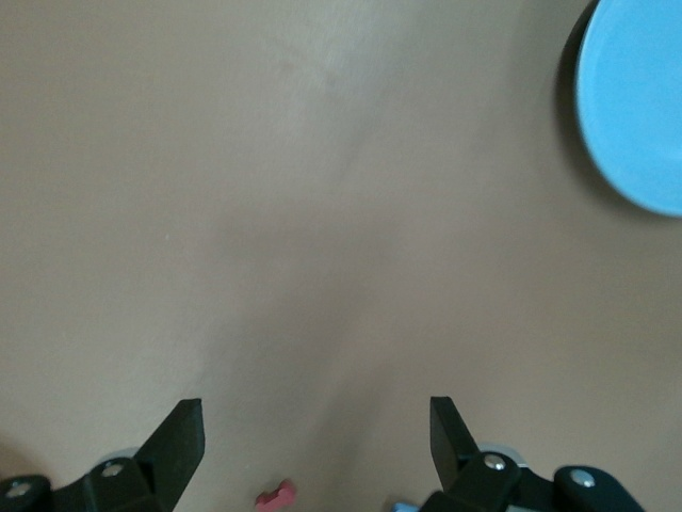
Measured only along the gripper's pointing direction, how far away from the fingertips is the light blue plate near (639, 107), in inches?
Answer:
6.2 in
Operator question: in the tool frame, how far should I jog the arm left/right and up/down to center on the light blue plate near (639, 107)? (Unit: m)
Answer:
right: 0.234 m and up: 0.155 m
